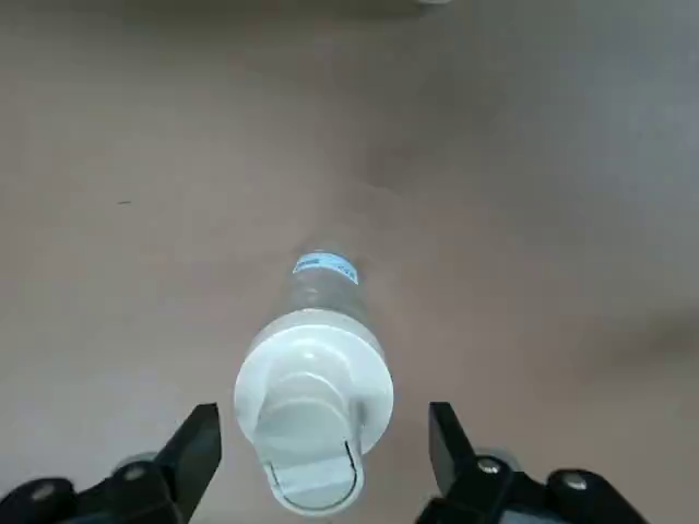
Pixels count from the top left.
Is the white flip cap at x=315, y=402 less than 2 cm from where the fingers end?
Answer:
no
